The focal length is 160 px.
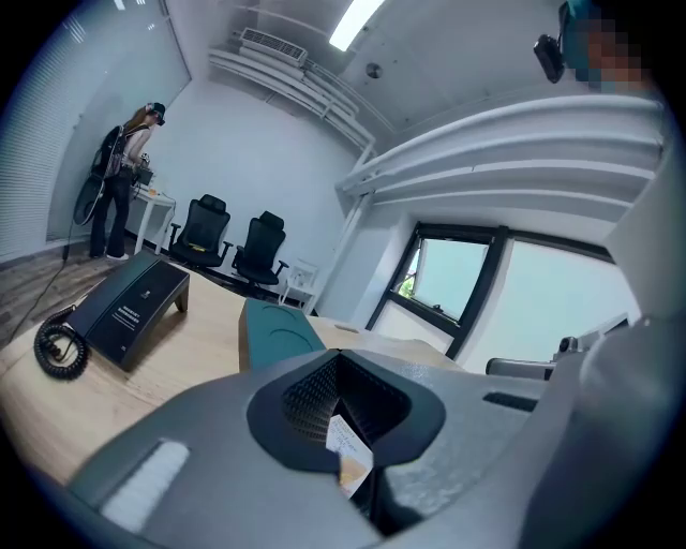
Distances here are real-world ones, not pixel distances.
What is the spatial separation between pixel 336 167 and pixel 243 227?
5.383 feet

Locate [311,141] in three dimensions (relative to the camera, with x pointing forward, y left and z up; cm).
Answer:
(202.1, 45.9, 195.3)

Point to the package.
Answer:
(348, 451)

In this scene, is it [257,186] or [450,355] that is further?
[257,186]

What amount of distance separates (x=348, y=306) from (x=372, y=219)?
3.960 ft

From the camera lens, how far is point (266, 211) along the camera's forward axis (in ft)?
6.368

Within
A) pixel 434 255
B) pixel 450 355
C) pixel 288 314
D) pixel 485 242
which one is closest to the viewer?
pixel 288 314

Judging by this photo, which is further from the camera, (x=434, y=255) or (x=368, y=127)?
(x=368, y=127)

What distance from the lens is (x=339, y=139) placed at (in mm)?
2172

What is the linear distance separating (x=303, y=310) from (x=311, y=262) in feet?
2.444

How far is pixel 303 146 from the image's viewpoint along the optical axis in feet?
6.569

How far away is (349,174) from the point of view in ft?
6.222

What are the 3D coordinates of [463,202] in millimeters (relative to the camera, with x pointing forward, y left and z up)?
(1083, -994, 565)

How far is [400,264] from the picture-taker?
1.731 metres

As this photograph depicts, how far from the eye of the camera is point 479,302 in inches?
36.98

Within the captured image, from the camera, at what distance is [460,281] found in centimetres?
133.9

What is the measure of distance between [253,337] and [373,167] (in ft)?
5.851

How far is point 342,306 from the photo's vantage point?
1.929 metres

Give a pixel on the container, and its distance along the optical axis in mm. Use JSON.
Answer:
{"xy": [281, 327], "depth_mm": 308}
